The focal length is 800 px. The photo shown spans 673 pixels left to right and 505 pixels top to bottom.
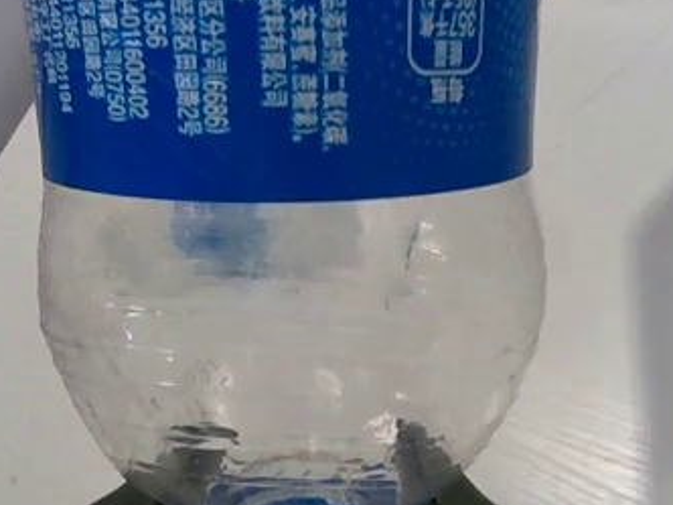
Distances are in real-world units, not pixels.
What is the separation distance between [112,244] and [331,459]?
0.102 ft

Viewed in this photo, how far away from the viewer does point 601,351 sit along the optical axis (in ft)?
1.433

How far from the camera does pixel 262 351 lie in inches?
3.06

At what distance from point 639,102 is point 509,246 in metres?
0.458

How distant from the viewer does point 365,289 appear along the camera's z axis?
0.254 ft

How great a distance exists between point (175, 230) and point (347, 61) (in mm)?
22

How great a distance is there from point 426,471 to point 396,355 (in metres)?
0.016

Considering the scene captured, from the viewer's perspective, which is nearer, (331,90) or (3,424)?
(331,90)

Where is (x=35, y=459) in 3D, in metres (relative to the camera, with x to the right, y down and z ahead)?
(-0.229, 0.157, 0.589)

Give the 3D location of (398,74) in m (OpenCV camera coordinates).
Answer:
(0.006, -0.016, 0.074)

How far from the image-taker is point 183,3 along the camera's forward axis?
0.072 meters

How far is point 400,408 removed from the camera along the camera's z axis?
0.268ft

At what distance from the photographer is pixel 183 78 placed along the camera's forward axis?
7.3 centimetres

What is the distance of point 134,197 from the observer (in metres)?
0.077

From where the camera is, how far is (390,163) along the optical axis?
0.076 meters

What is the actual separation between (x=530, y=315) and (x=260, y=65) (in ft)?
0.141

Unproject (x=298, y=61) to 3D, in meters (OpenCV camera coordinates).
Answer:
(-0.003, -0.016, 0.072)

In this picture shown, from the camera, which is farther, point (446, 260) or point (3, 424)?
point (3, 424)

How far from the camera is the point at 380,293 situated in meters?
0.078

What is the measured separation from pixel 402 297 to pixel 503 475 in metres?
0.378
